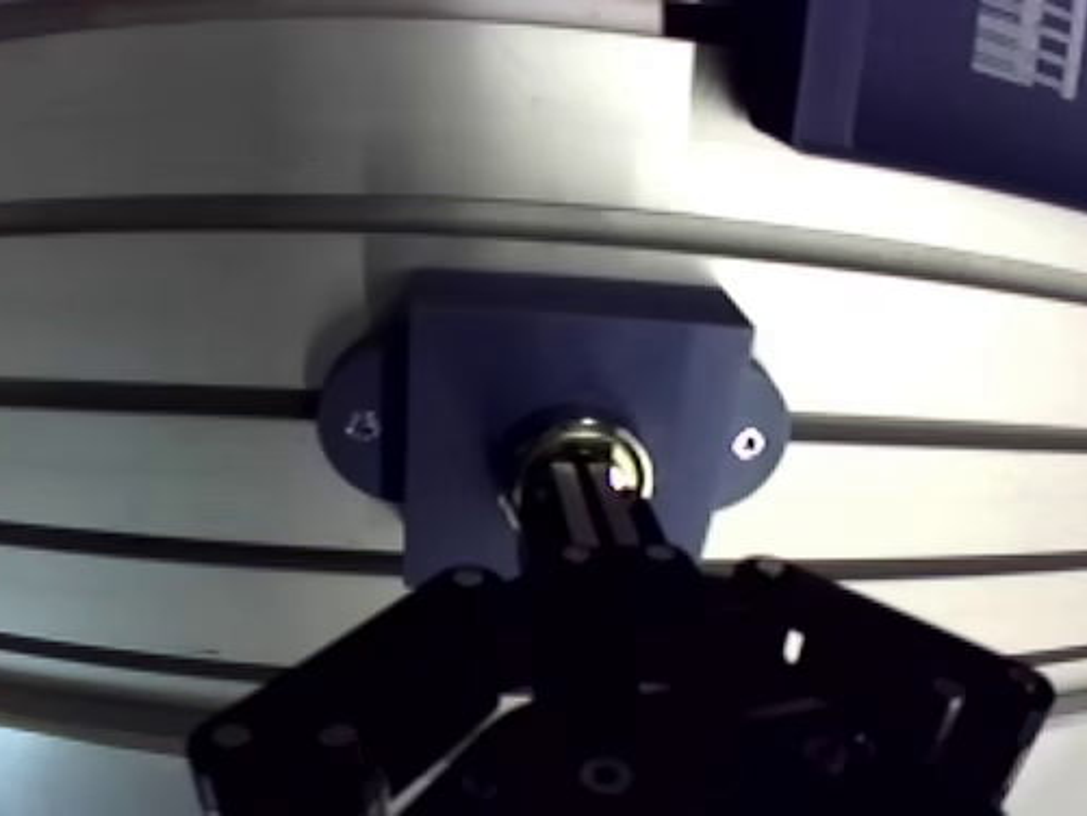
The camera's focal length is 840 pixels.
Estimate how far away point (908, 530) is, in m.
0.225
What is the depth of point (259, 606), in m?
0.244
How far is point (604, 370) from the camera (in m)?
0.177
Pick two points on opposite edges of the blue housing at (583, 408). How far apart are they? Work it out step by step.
True span: about 11.3 cm
Endpoints: (319, 437), (774, 388)
Apparent span = sqrt((774 - 319)^2 + (437 - 388)^2) = 458 px
